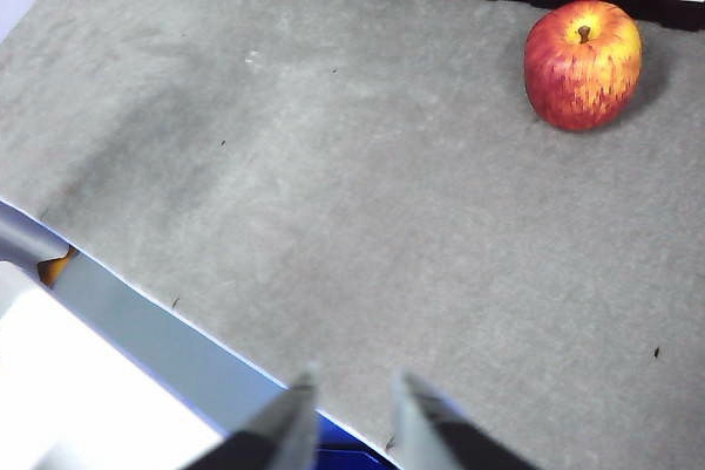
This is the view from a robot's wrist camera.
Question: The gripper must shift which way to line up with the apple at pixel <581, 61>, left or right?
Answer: Right

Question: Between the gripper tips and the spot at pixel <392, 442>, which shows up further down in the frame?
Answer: The spot at pixel <392, 442>

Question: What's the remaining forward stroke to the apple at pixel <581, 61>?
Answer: 223mm

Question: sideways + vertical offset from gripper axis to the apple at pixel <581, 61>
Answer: 132mm to the right, then 79mm up

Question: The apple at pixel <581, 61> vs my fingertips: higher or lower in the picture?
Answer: Higher

